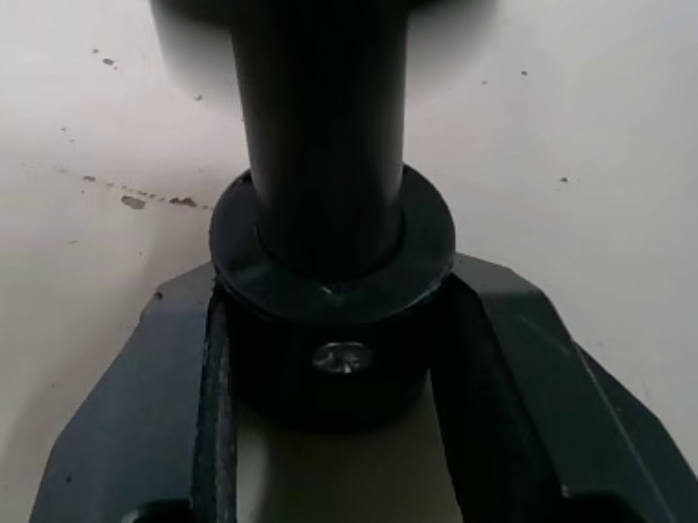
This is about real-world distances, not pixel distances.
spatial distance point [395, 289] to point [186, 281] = 2.5 cm
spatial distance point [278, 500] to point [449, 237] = 3.9 cm
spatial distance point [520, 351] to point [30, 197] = 8.4 cm
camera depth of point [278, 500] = 9.2 cm
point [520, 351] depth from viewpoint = 7.3 cm
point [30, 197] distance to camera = 11.6 cm
